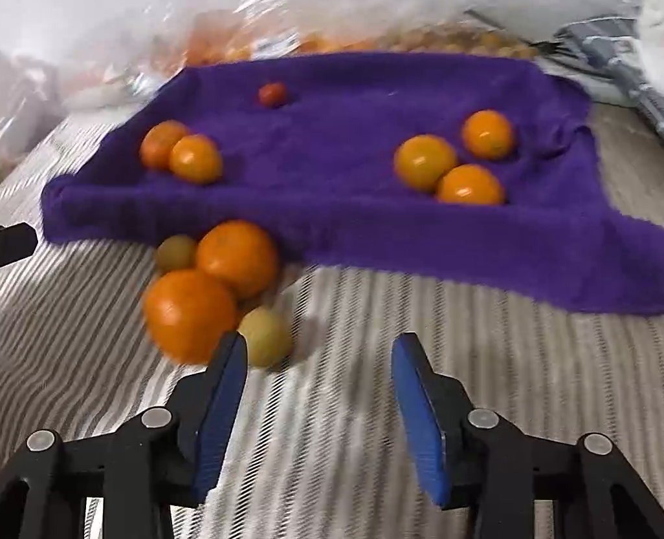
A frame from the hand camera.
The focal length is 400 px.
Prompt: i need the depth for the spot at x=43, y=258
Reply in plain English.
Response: The spot at x=43, y=258 appears at a camera distance of 0.241 metres.

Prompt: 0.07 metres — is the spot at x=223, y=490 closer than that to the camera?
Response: no

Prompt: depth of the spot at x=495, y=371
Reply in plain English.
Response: The spot at x=495, y=371 lies at roughly 0.151 metres from the camera.

